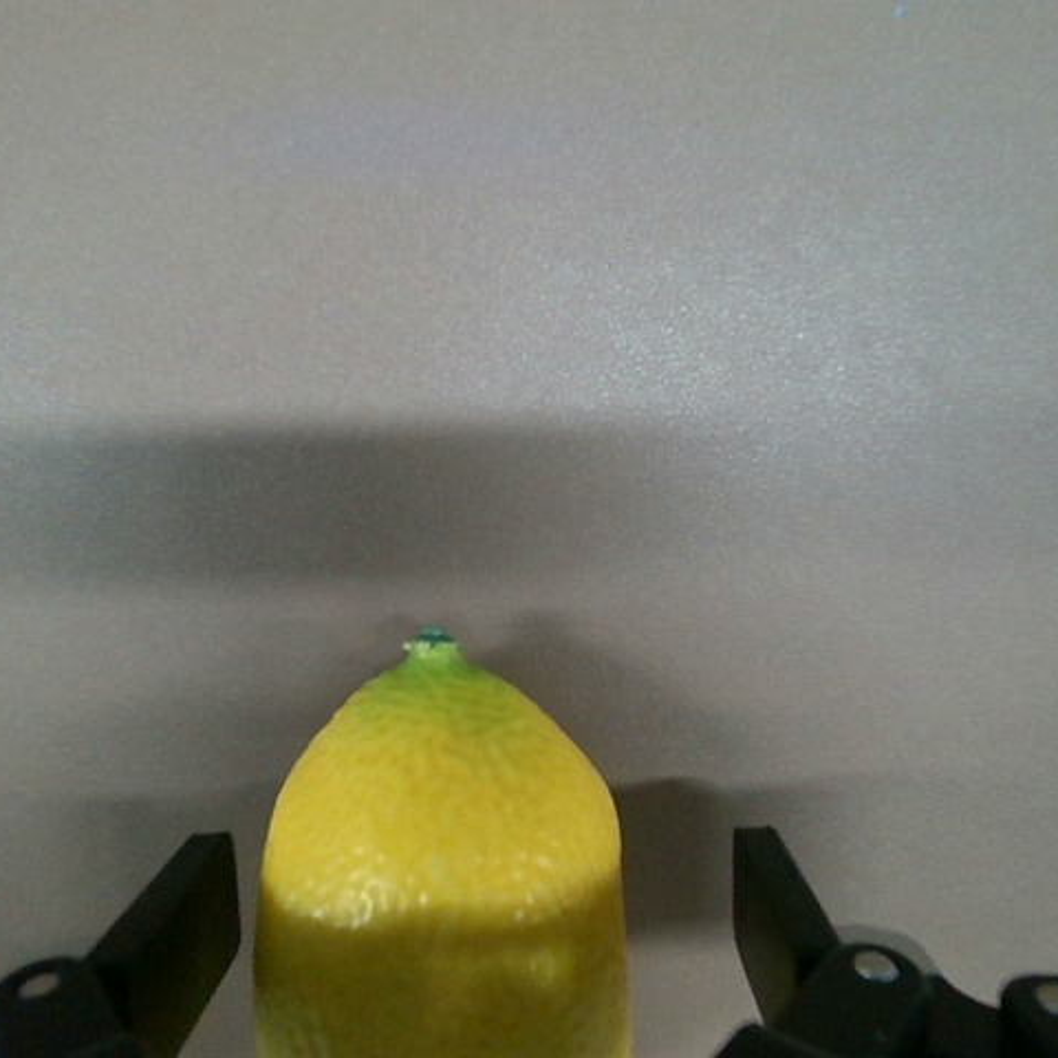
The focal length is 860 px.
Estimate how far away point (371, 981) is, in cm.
11.1
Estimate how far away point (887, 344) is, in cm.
15.7
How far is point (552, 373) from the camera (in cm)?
15.8
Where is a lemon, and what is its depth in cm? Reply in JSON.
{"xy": [441, 920], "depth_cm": 11.3}
